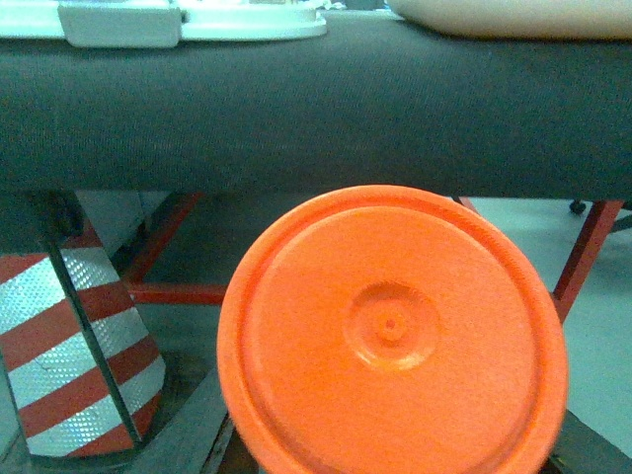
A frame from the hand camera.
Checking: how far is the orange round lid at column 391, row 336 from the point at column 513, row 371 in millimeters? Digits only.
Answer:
19
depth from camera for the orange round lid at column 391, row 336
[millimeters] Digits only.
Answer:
63
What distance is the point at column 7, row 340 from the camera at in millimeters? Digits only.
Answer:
606
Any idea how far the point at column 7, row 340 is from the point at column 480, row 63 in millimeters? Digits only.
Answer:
736
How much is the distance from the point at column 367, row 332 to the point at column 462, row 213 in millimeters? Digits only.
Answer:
25
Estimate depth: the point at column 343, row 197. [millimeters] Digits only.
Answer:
67
